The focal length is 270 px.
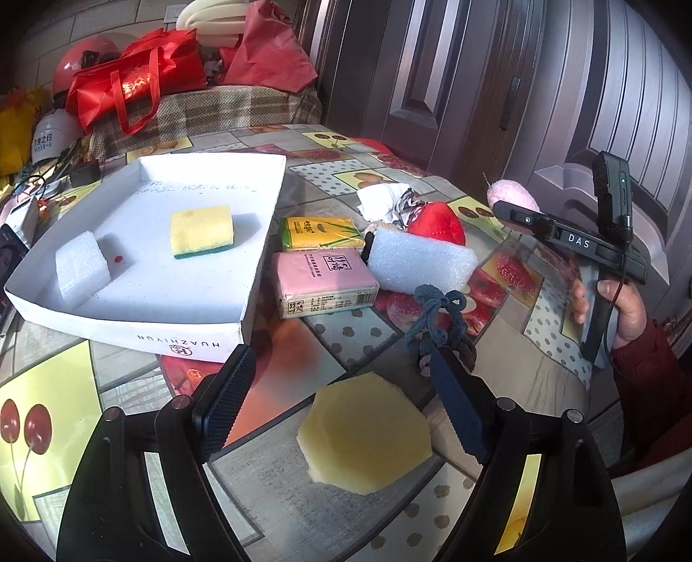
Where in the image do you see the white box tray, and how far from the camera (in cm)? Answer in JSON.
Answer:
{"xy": [130, 333], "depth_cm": 11.5}

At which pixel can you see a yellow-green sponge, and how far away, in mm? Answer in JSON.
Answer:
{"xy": [201, 231], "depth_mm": 201}

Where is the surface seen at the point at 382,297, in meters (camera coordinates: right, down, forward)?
(0.034, 0.012, 0.224)

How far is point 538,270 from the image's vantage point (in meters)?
0.32

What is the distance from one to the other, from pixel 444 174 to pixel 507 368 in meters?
0.71

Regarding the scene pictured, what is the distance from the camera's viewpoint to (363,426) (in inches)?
4.40

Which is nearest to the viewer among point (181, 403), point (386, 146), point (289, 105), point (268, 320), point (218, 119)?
point (181, 403)

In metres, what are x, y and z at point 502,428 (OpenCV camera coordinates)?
(0.045, 0.041, 0.057)

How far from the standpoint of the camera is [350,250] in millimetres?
219

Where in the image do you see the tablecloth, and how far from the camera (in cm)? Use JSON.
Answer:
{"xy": [268, 497], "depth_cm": 9.8}

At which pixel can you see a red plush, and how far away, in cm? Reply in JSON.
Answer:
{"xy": [437, 225], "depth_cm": 23.1}

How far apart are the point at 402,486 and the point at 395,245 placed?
168mm

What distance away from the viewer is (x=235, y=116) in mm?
621

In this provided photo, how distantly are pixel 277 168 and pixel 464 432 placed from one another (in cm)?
36.0

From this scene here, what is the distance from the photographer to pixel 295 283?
177mm

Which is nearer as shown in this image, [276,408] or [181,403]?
[181,403]

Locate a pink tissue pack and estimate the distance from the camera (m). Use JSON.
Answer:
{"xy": [325, 283], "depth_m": 0.182}

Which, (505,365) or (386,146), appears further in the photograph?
(386,146)

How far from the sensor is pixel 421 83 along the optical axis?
2.169 ft

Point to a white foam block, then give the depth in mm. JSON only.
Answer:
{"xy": [422, 262], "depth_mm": 207}

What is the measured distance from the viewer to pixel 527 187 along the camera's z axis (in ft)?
1.81

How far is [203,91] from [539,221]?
2.710 feet

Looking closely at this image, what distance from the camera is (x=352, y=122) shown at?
872 mm
